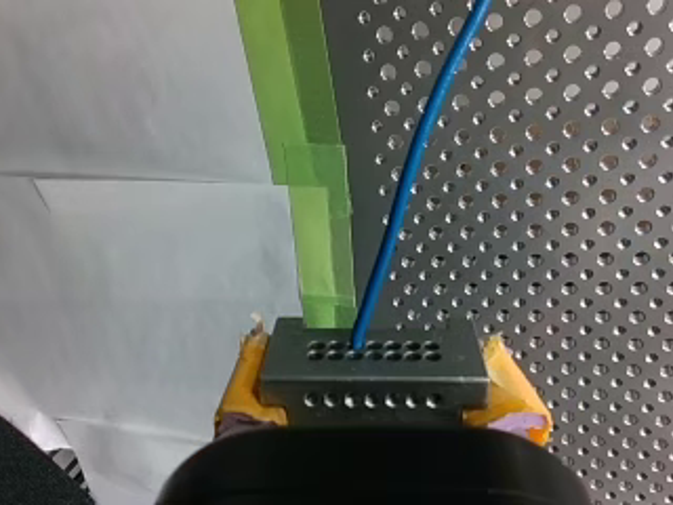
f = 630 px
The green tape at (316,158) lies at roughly 16 inches from the camera.
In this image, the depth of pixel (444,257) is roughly 16 inches.
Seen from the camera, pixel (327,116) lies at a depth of 15 inches.
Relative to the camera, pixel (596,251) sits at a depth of 15 inches.
